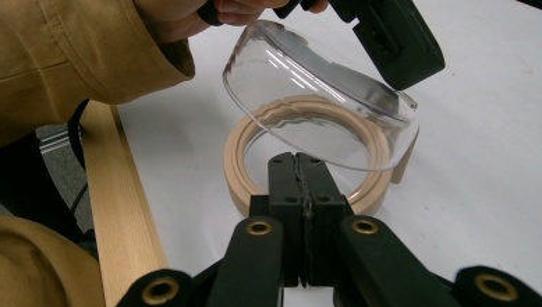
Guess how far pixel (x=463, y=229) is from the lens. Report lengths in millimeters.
208 mm
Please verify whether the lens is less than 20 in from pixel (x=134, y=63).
Yes
